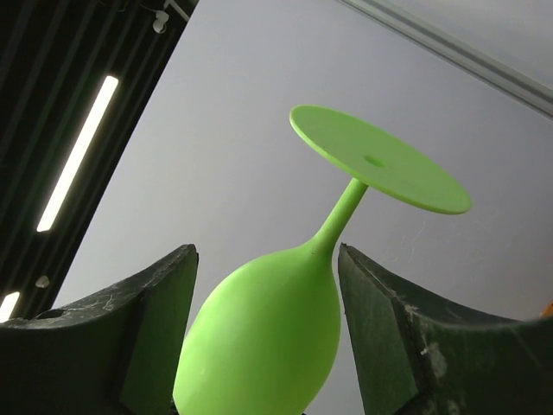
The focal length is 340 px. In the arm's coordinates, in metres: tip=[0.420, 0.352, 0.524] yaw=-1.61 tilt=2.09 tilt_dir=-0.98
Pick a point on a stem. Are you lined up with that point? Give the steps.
Stem: pixel (325, 239)
Where the gripper would land if lowered straight down: (296, 272)
Gap right in the image ≈ 0.019 m
Gap up in the image ≈ -0.001 m
Image right, in the arm's axes = (cos(yaw), sin(yaw)) = (cos(-1.61), sin(-1.61)) = (-0.039, -0.999)
Image up, in the arm's axes = (-sin(yaw), cos(yaw)) = (0.999, -0.039)
Move = gap right × image right + gap up × image up = 0.019 × (-0.039, -0.999) + (-0.001) × (0.999, -0.039) = (-0.002, -0.019) m
Target = tip + move = (0.420, 0.352) + (-0.002, -0.019) = (0.418, 0.333) m
Length of the move = √((-0.002)² + (-0.019)²) = 0.019 m
Lined up (within 0.02 m)? 0.019 < 0.02, so yes
